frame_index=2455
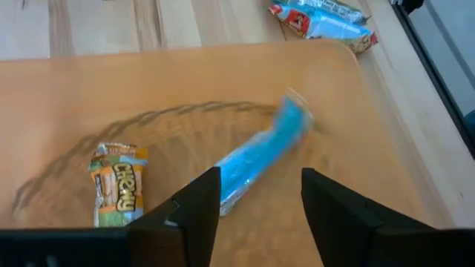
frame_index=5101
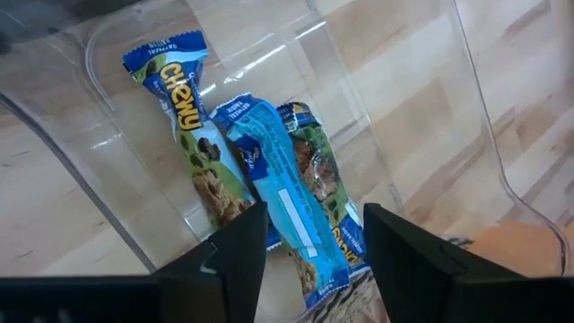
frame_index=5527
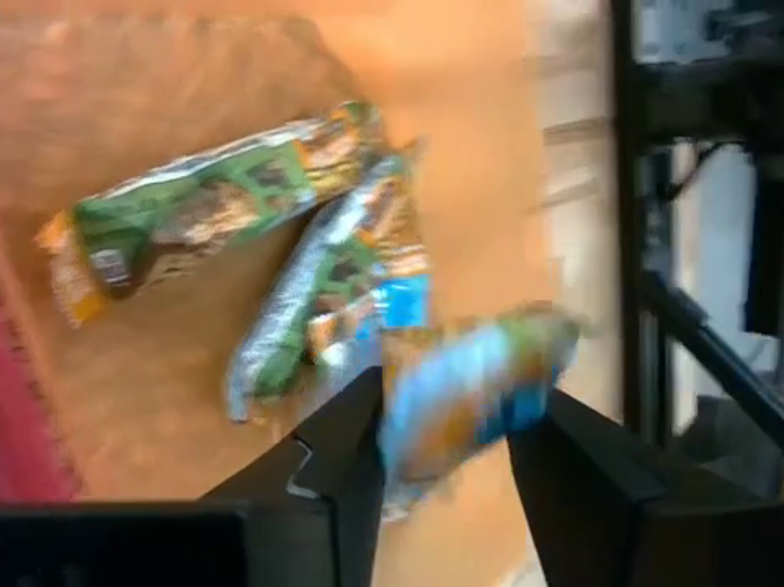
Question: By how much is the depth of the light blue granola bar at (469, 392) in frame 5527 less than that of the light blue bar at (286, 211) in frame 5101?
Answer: 8.1 cm

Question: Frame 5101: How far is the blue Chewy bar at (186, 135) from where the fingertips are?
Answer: 7.8 cm

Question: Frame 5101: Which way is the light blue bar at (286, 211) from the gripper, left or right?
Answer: Left

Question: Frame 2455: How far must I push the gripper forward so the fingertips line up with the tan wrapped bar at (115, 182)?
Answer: 3.8 cm

